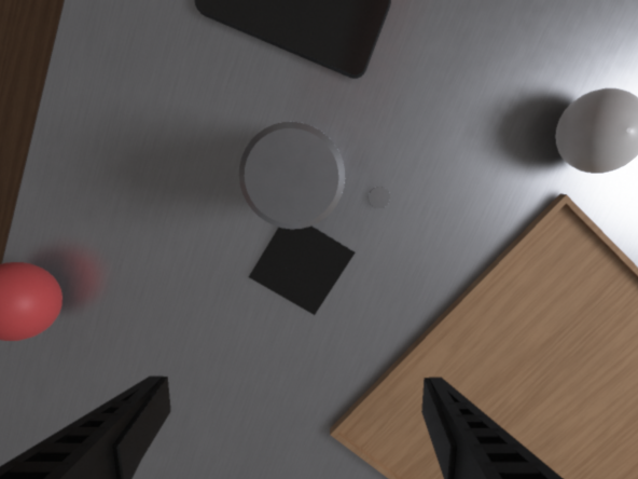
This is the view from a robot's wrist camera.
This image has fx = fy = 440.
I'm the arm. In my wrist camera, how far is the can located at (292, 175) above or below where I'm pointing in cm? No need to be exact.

5 up

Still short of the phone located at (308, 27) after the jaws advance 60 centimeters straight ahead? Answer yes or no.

No.

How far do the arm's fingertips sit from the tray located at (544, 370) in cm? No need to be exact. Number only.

39

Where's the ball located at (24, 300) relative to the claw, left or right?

left

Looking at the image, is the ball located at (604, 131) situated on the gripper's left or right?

right

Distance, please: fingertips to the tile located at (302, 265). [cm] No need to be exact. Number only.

28

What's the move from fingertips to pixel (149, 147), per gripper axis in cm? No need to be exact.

15 to the left, 7 up, 28 forward

